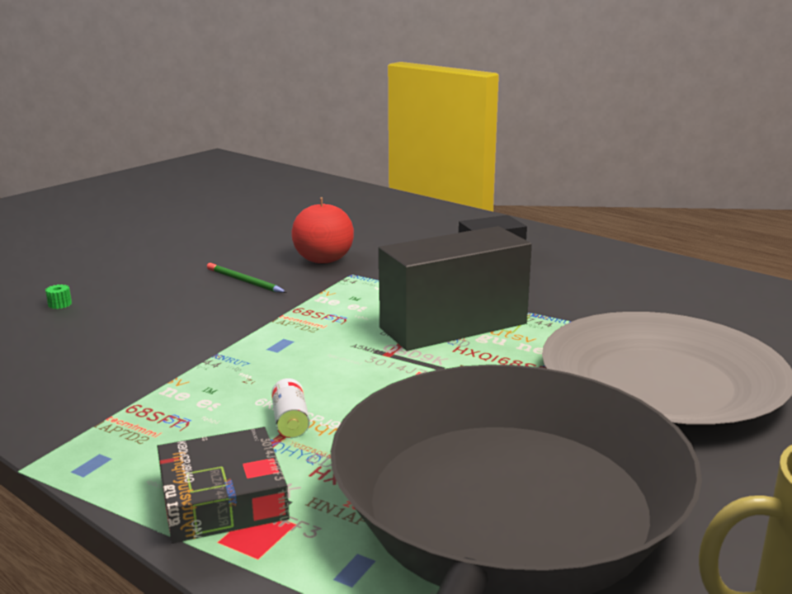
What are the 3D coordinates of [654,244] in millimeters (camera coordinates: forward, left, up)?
(3472, -1021, 207)

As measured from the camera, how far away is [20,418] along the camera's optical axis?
708 millimetres

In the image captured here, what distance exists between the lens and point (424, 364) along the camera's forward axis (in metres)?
0.791

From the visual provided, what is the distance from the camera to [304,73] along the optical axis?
379.2cm

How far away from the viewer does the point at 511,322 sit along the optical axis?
2.817 ft

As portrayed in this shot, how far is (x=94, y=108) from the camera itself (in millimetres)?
3913

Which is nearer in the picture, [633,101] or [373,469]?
[373,469]

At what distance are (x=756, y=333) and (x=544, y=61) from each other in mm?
3052

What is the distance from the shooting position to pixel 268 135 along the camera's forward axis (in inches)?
153.92

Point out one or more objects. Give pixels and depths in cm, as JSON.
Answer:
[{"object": "battery", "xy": [289, 408], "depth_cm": 66.9}, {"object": "pen", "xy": [244, 278], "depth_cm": 97.0}]

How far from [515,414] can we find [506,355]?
12.9cm

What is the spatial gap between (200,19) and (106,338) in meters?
3.183

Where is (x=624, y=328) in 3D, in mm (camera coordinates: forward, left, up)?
(825, -215, -30)

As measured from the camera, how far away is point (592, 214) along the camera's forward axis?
12.596ft

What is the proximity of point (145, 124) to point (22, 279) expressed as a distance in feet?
10.216

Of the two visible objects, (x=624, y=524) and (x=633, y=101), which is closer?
(x=624, y=524)

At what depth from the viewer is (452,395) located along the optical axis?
68.3cm

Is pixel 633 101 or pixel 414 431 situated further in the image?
pixel 633 101
